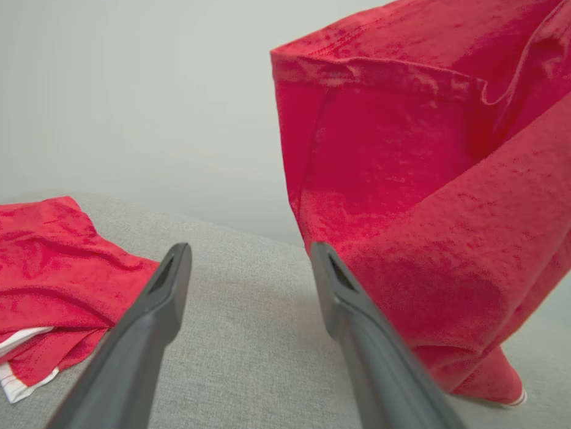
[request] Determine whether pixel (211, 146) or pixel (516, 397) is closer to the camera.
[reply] Pixel (516, 397)
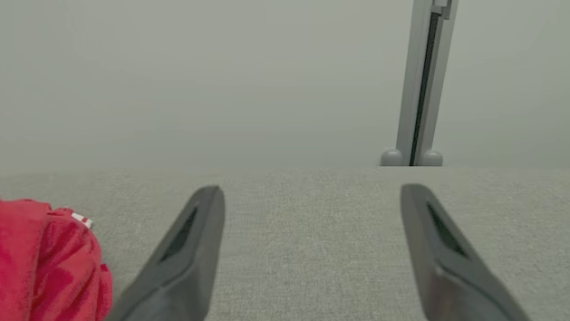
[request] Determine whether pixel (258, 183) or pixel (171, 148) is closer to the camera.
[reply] Pixel (258, 183)
